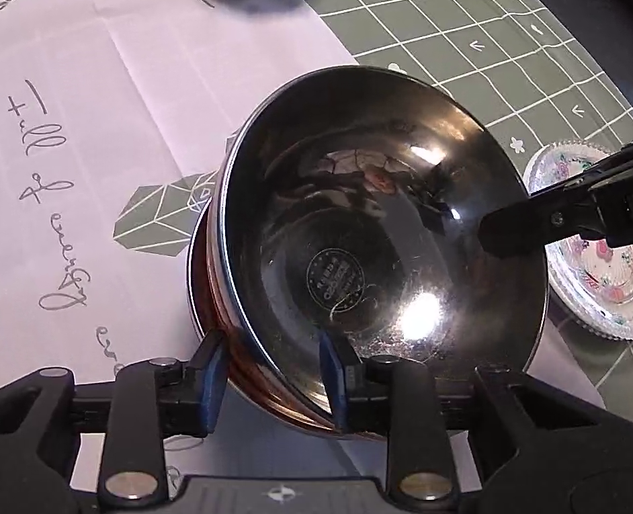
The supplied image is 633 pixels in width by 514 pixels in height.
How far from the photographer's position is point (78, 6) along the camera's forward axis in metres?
0.317

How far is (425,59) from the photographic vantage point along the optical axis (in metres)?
0.368

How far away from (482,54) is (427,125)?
0.868ft

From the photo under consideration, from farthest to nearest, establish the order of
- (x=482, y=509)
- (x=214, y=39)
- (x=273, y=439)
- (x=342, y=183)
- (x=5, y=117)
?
(x=214, y=39)
(x=5, y=117)
(x=273, y=439)
(x=342, y=183)
(x=482, y=509)

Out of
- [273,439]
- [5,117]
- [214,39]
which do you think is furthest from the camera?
[214,39]

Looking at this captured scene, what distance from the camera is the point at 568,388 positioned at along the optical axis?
275 millimetres

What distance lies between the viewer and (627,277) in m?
0.298

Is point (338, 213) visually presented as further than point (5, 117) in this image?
No

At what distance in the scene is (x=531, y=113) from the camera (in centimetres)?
37.1

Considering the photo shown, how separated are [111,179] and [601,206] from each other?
0.803ft

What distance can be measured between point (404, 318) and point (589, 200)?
0.080m

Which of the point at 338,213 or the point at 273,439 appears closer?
the point at 338,213

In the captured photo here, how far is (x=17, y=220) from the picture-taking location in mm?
244

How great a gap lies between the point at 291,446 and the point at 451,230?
126 millimetres

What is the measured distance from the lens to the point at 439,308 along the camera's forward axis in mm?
188

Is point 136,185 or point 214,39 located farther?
point 214,39

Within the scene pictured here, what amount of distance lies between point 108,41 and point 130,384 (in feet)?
0.989

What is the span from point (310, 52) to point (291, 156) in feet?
0.687

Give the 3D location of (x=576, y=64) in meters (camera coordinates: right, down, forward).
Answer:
(0.263, -0.184, 0.424)

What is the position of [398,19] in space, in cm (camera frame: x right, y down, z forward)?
(7.2, -19.7, 38.4)

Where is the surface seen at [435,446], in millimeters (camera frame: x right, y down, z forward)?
(18, 29, 71)

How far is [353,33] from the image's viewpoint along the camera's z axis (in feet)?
1.189

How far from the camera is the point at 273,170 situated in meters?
0.165
